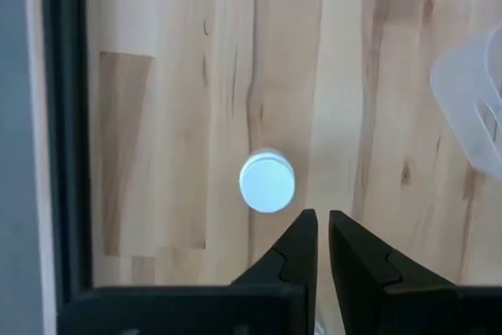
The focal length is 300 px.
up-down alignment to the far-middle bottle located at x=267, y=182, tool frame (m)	down by 0.022
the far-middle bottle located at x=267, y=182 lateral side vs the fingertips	left
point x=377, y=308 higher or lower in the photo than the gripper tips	lower
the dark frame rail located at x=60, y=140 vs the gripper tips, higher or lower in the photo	higher
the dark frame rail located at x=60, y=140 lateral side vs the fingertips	left
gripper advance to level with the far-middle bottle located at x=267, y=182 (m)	0.091
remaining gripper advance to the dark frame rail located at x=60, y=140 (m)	0.134
